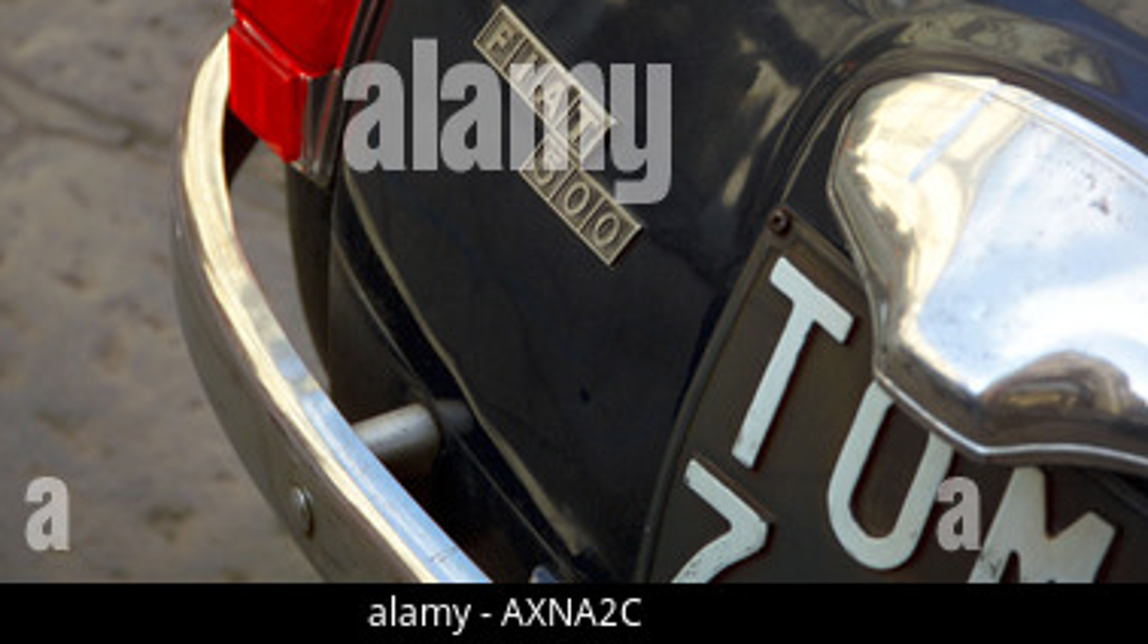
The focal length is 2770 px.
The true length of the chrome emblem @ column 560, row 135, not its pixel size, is 9 cm.
